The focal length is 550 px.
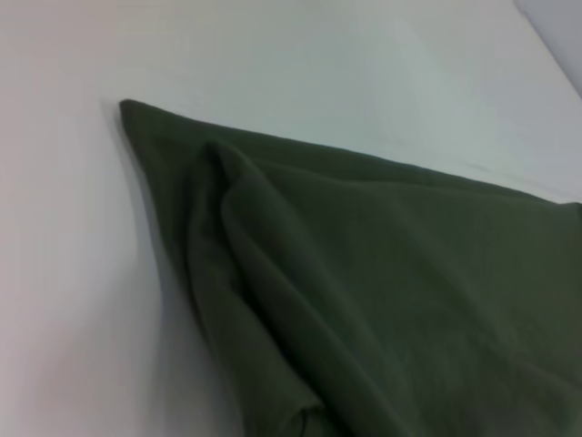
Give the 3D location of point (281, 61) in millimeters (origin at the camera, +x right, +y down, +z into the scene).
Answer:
(-3, -118, 408)

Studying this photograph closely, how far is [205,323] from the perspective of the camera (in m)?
0.245

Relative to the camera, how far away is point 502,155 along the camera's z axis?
55.9 cm

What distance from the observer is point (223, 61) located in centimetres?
36.5

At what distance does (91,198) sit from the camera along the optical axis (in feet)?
0.816

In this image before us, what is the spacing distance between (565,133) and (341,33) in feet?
1.311

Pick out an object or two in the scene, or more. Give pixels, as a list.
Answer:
- shirt (382, 291)

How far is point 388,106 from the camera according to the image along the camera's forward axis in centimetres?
47.0

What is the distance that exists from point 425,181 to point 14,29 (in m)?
0.290

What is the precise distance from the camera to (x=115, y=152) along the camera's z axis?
0.271m

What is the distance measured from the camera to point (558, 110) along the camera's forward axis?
30.45 inches

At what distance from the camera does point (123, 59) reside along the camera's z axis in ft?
1.017

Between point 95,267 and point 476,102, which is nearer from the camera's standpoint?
point 95,267

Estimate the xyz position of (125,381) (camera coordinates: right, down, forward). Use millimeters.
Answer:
(-61, 61, 212)

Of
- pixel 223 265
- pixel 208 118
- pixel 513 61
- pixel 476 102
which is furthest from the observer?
pixel 513 61

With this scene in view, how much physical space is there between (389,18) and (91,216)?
446 millimetres

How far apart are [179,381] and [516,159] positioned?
0.467 meters

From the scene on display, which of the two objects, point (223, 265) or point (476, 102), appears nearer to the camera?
point (223, 265)
